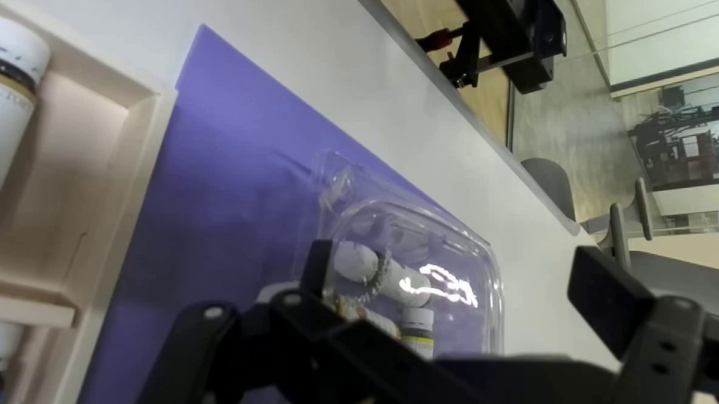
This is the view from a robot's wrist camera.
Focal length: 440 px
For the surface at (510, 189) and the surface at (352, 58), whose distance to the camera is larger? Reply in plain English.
Between the surface at (352, 58) and the surface at (510, 189), the one that lies farther from the camera is the surface at (510, 189).

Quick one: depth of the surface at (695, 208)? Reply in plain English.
The distance from the camera to the surface at (695, 208) comes out to 208.5 inches.

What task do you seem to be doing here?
I seem to be handling small bottles, perhaps moving them between a clear container and a tray.

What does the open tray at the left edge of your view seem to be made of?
Light-coloured wood.

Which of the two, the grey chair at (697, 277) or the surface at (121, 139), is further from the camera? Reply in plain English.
Between the grey chair at (697, 277) and the surface at (121, 139), the object deeper in the scene is the grey chair at (697, 277).

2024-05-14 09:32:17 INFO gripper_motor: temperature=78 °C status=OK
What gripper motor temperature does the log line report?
The log line reports a gripper motor temperature of 78 °C.

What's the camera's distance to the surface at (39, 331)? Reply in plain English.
The surface at (39, 331) sits 5.7 inches from the camera.

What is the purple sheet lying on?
The purple sheet is lying on a white table.

